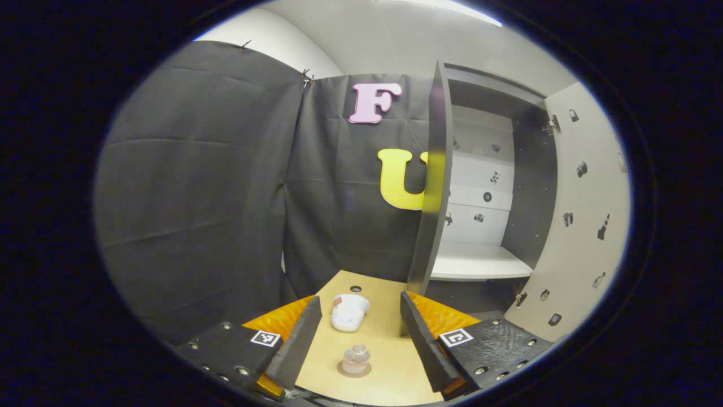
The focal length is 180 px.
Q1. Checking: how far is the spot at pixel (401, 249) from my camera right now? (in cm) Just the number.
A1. 84.9

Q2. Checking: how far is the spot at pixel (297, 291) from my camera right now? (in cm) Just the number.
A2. 107.1

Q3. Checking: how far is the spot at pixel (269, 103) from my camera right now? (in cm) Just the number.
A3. 71.1

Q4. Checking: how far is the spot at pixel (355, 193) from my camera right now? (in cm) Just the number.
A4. 87.5

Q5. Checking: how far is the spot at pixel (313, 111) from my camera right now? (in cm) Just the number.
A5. 89.8

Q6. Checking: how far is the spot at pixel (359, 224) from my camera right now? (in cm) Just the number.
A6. 88.7

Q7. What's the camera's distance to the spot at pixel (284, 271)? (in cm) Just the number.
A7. 105.7

